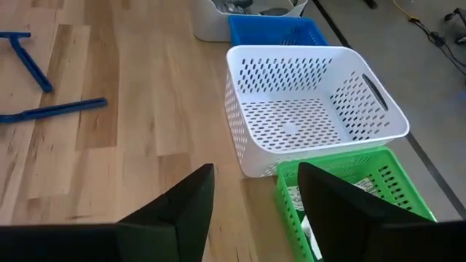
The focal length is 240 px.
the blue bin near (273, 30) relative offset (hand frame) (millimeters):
right: 51, then up: 75, then forward: 347
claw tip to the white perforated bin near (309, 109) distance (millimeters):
281
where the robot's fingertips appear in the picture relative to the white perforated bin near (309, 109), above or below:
below
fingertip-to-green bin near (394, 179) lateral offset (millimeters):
right: 174
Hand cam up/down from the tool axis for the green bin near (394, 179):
down
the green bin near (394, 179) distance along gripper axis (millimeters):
142
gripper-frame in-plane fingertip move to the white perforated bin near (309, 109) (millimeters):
right: 101, then down: 42
